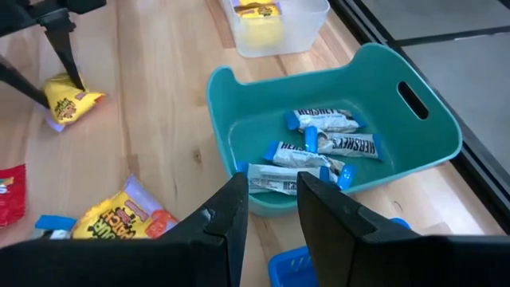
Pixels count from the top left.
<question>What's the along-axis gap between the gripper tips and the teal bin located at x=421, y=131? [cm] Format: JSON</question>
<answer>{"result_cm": 14.2}</answer>
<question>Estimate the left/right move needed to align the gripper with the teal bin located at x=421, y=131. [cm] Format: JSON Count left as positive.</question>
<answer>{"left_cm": -15.2}</answer>
